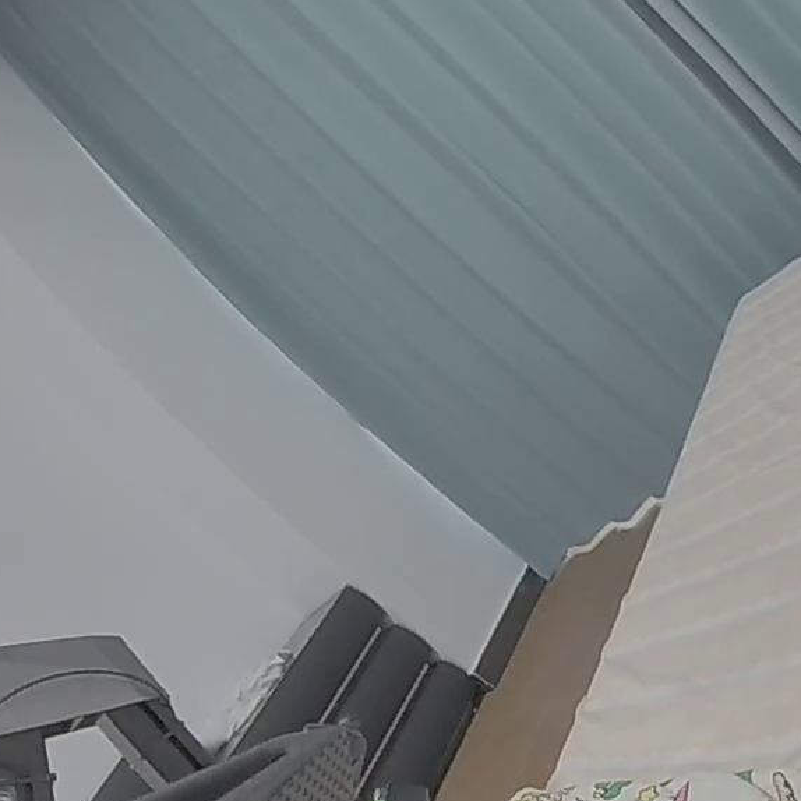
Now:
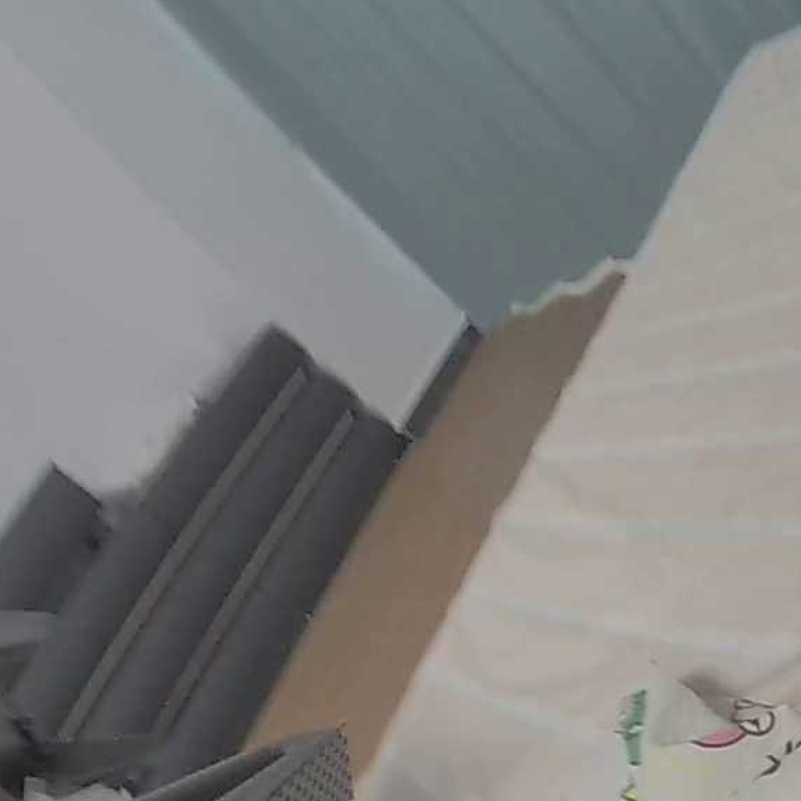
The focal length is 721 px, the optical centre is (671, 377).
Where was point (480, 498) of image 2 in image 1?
[558, 728]
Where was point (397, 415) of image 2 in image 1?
[471, 663]
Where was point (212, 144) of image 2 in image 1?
[286, 426]
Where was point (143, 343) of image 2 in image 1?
[233, 607]
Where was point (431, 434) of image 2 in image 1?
[505, 678]
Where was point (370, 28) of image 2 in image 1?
[419, 317]
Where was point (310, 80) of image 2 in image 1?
[369, 365]
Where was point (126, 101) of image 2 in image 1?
[207, 391]
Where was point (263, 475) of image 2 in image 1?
[350, 724]
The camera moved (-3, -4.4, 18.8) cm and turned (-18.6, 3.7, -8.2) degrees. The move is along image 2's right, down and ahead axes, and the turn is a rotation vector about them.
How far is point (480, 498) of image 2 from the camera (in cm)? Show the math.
Match in image 1: (558, 728)
Lens distortion: too large to triangulate
Depth by eye ≈ 166.8 cm
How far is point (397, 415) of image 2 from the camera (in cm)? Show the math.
Match in image 1: (471, 663)
Lens distortion: too large to triangulate
Depth by eye ≈ 210.4 cm
